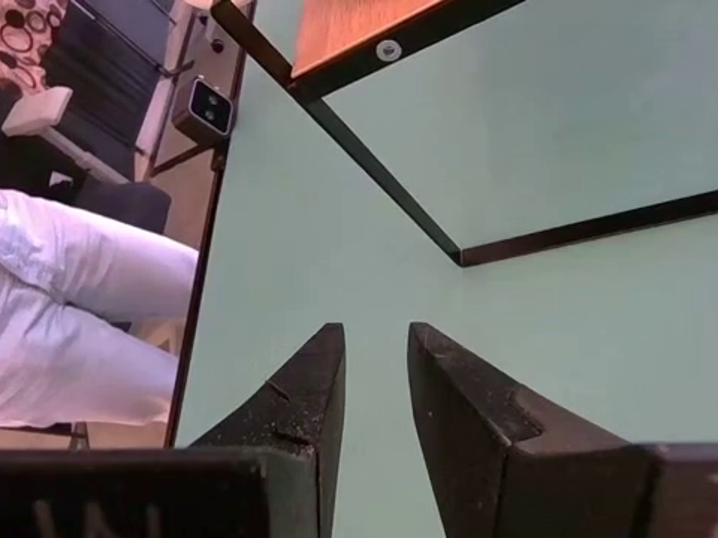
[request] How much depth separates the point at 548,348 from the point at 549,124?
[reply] About 45 millimetres
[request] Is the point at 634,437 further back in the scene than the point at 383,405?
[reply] No
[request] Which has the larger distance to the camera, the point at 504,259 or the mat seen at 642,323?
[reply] The point at 504,259
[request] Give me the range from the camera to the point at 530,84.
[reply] About 292 millimetres
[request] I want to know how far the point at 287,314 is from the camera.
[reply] About 334 millimetres
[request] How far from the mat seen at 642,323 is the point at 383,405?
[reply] About 132 millimetres
